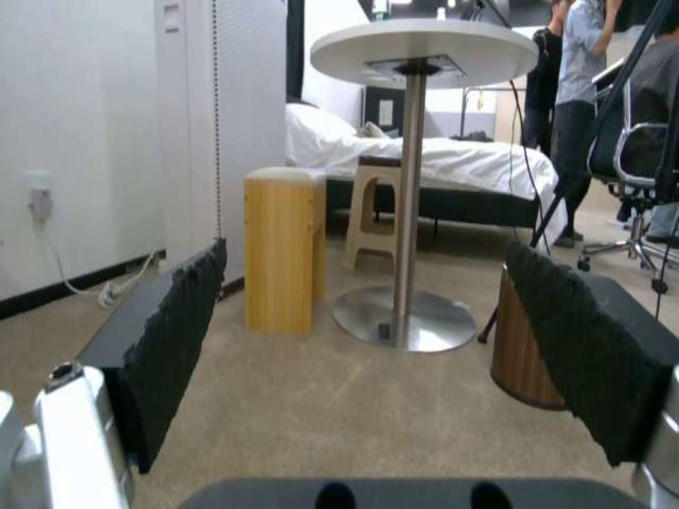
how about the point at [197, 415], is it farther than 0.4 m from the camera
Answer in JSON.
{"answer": true}
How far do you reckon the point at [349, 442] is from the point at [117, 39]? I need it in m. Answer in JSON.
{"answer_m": 1.63}
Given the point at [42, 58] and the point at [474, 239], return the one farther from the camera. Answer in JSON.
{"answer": "point at [474, 239]"}
